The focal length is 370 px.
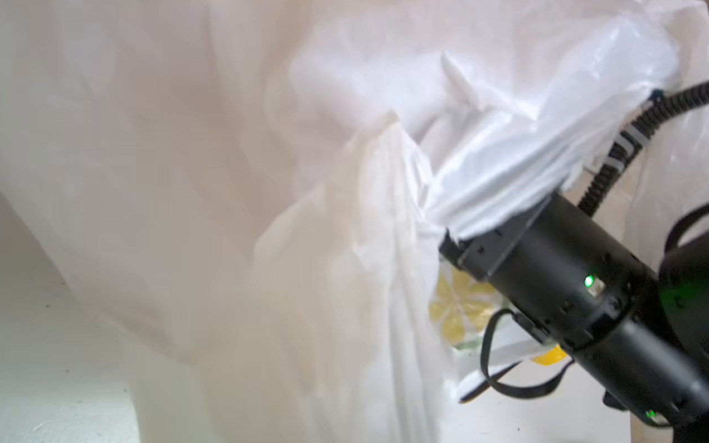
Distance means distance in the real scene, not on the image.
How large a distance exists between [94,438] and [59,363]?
1.65 inches

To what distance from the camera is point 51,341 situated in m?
0.213

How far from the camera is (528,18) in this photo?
94 mm

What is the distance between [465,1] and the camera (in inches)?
3.51

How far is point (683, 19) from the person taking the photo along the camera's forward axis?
123 millimetres

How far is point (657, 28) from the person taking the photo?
0.372 feet

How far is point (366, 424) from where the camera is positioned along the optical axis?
0.268ft

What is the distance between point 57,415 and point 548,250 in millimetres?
248

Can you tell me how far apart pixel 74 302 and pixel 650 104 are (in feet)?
0.930

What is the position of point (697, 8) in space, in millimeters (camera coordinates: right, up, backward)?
(133, 77, -126)

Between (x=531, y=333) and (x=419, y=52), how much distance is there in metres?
0.124

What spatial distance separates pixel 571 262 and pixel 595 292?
15mm

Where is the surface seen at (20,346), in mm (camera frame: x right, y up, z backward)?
(-161, -57, -207)

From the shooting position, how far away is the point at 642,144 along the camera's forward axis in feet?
0.404

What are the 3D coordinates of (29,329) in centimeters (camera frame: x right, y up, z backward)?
(-15.9, -5.0, -21.0)

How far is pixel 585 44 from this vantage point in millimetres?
96

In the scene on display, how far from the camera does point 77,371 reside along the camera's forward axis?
0.714 ft

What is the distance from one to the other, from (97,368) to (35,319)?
0.037 meters
